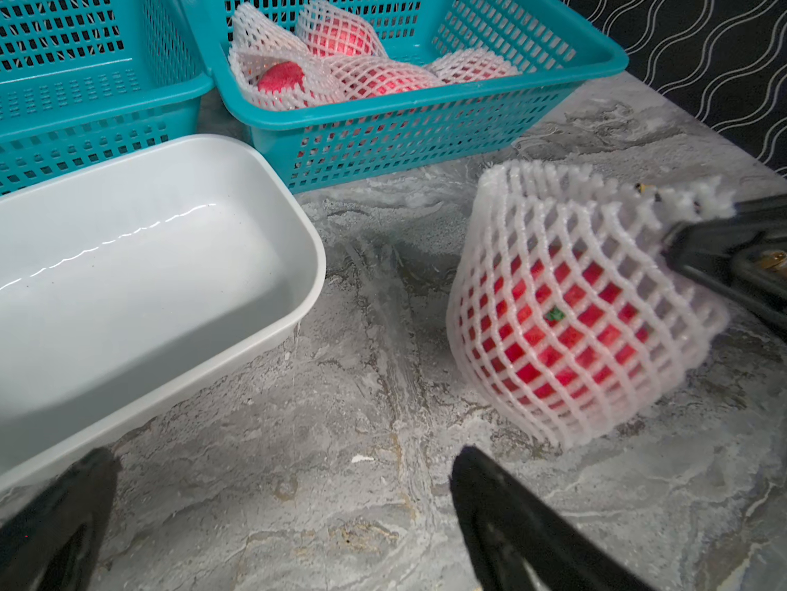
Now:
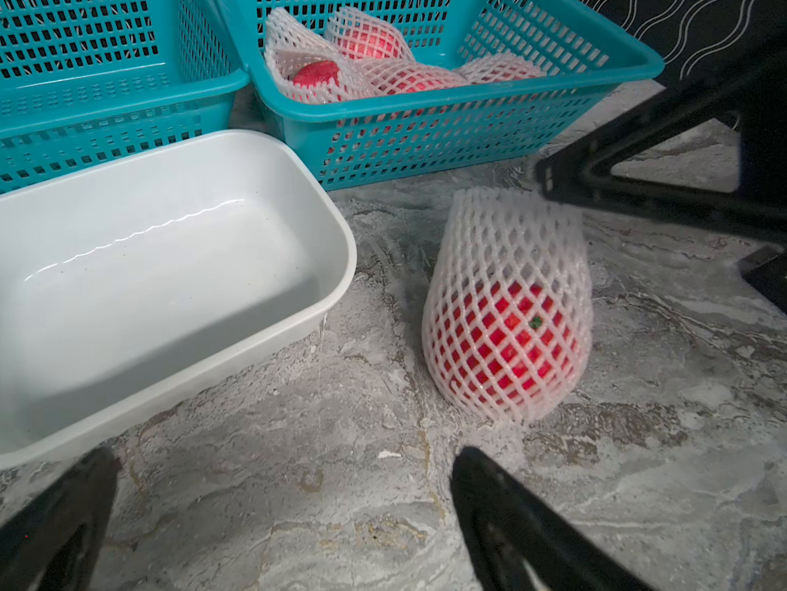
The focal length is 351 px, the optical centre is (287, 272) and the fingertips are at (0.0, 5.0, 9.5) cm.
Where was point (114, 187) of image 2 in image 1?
[80, 197]
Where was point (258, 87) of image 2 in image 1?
[222, 94]
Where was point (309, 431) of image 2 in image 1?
[283, 439]
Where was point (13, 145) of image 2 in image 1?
out of view
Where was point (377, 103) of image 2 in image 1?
[344, 109]
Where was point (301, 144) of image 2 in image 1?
[269, 150]
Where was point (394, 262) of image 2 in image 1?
[368, 264]
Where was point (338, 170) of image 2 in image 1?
[310, 172]
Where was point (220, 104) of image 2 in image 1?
[185, 108]
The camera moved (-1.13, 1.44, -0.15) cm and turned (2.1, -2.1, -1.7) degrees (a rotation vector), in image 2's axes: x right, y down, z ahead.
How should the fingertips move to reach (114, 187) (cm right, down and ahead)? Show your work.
In image 1: (80, 197)
Lens distortion: small
Without the rotation = (80, 197) rotated by (-2.1, 2.1, 1.7) degrees = (100, 206)
Shift in y = 206 - 187 = 19 px
Pixels from centre = 206 - 272 = -66 px
Depth = (focal length · move down - pixels from centre · move ahead) / shift = (351 · 1.44 - (-66) · (-0.15)) / 19 = (505.44 - 9.9) / 19 = 495.54 / 19 = 26.1 cm
Right of the camera ≈ -12.9 cm
Down from the camera ≈ -5.9 cm
Offset = (right, down, depth) - fingertips = (-12.9, -5.9, 26.1) - (0.0, 5.0, 9.5) = (-12.9, -10.9, 16.6) cm
Between the fingers? no
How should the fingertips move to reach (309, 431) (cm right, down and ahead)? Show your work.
In image 1: (283, 439)
Lens distortion: small
Without the rotation = (283, 439) rotated by (-2.1, 2.1, 1.7) degrees = (291, 455)
Shift in y = 455 - 431 = 24 px
Pixels from centre = 455 - 272 = 183 px
Depth = (focal length · move down - pixels from centre · move ahead) / shift = (351 · 1.44 - 183 · (-0.15)) / 24 = (505.44 - (-27.45)) / 24 = 532.89 / 24 = 22.2 cm
Right of the camera ≈ 1.3 cm
Down from the camera ≈ 9.4 cm
Offset = (right, down, depth) - fingertips = (1.3, 9.4, 22.2) - (0.0, 5.0, 9.5) = (1.3, 4.4, 12.7) cm
Between the fingers? no
